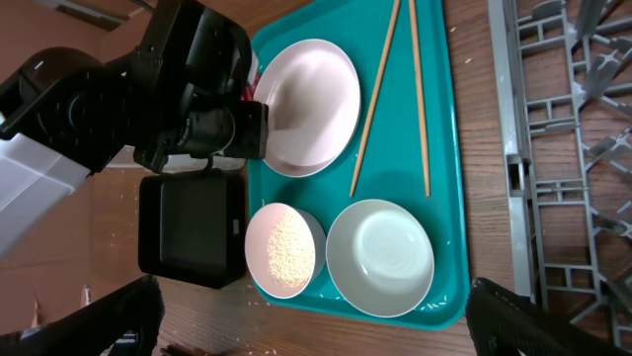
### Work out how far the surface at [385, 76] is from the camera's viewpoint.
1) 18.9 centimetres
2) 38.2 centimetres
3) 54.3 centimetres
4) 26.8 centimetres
2

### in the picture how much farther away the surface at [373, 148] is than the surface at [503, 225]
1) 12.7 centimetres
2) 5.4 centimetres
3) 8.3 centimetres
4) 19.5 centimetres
3

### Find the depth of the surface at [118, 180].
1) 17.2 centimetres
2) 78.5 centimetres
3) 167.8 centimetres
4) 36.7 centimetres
2

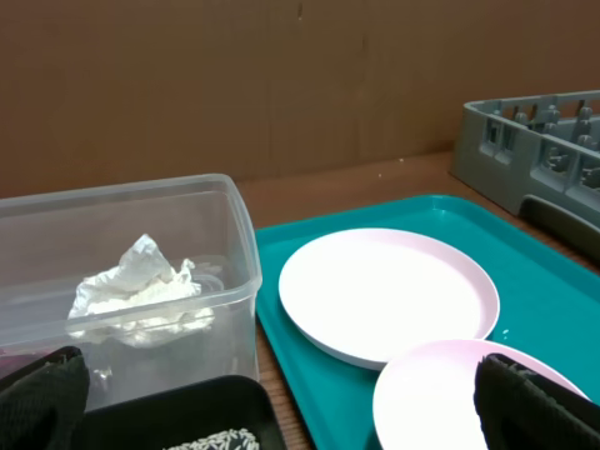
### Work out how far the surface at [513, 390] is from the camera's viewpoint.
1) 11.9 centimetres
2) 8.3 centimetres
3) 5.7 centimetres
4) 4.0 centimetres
2

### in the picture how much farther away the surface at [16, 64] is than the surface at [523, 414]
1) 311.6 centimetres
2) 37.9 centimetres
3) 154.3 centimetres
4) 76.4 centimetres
2

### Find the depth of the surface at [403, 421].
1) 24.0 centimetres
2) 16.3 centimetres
1

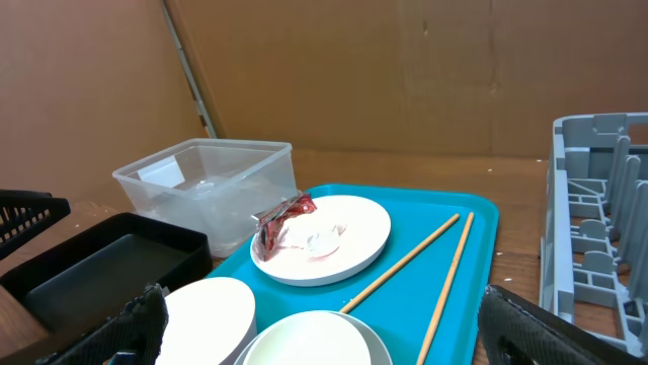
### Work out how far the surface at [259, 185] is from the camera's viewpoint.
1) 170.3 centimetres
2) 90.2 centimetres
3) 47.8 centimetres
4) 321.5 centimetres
3

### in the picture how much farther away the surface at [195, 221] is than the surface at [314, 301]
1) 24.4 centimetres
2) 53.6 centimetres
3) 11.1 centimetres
3

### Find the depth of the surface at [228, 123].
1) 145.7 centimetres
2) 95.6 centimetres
2

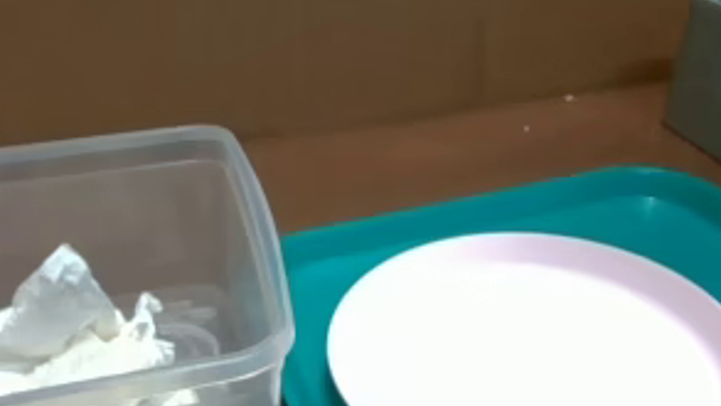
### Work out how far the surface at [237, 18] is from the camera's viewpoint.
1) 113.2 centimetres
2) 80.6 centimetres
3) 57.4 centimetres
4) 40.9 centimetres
3

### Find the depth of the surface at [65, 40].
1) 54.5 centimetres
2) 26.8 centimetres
1

